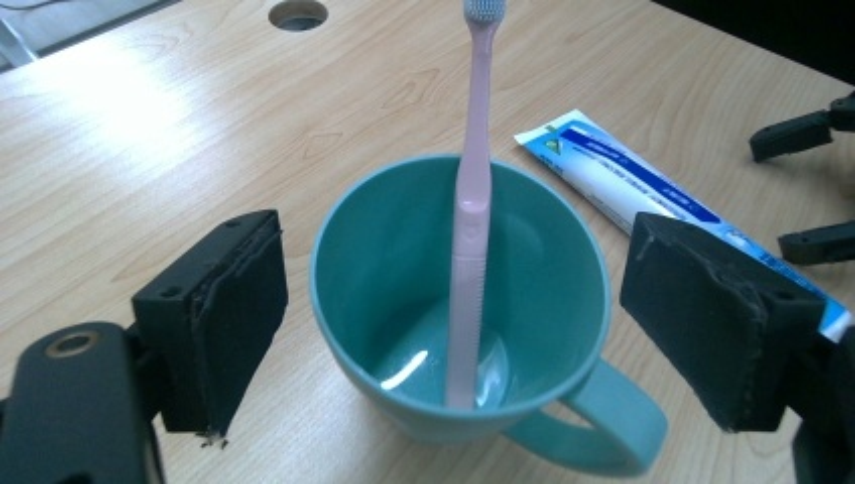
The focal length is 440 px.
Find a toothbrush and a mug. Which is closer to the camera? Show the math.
Toothbrush: pixel (468, 202), depth ≈ 14.3 cm
Mug: pixel (386, 265), depth ≈ 17.6 cm
Compare the depths: 14.3 < 17.6
Answer: toothbrush
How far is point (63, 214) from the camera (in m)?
0.248
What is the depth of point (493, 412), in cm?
10.4
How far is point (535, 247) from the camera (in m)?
0.161
